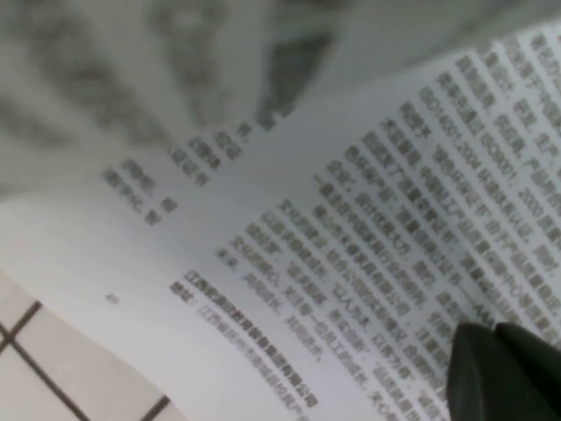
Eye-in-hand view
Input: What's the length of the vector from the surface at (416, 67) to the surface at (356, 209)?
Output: About 1.5 inches.
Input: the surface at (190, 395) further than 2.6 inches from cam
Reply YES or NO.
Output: YES.
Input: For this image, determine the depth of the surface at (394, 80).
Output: About 5.3 inches.
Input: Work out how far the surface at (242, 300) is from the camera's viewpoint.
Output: About 5.6 inches.
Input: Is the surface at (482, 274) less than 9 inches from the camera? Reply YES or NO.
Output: YES.
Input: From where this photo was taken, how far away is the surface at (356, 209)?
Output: About 5.4 inches.
